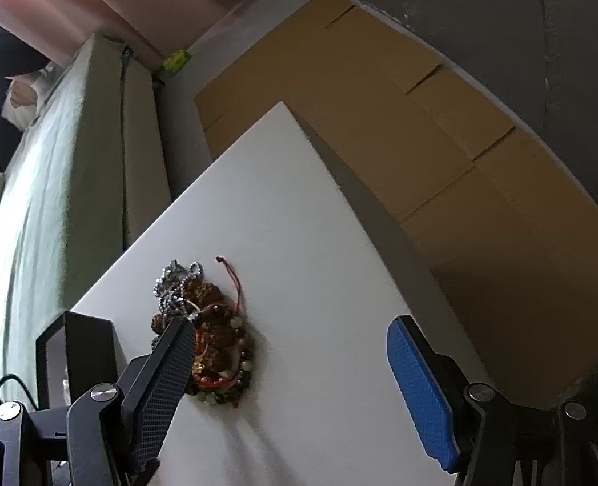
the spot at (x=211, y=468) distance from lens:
21.6 centimeters
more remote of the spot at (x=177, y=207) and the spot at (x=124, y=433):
the spot at (x=177, y=207)
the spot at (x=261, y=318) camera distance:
23.3 centimeters
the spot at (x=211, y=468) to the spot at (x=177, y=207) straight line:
23.4 centimeters
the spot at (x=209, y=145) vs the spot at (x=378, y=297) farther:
the spot at (x=209, y=145)
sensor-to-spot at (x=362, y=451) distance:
16.8 centimeters
